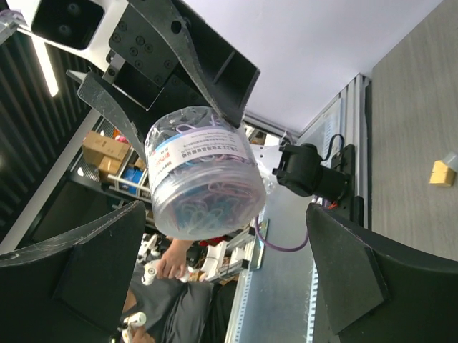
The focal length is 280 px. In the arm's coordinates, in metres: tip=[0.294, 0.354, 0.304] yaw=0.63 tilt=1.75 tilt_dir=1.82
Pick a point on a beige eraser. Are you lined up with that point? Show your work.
Beige eraser: at (442, 175)
Going straight down, the gripper lands at: (224, 204)
Gap right in the image: about 0.049 m
Gap up in the image: about 0.187 m
Image right, in the arm's axes = (cos(yaw), sin(yaw)) = (cos(0.63), sin(0.63)) = (0.808, 0.589)
Image up, in the arm's axes = (-sin(yaw), cos(yaw)) = (-0.589, 0.808)
Move = gap right * image right + gap up * image up = 0.049 * (0.808, 0.589) + 0.187 * (-0.589, 0.808) = (-0.071, 0.180) m
Goal = tip + move = (0.294, 0.354) + (-0.071, 0.180) = (0.223, 0.534) m
Distance to move = sqrt((-0.071)^2 + 0.180^2) = 0.193 m
Lined up (within 0.02 m)? 0.193 >= 0.02, so no
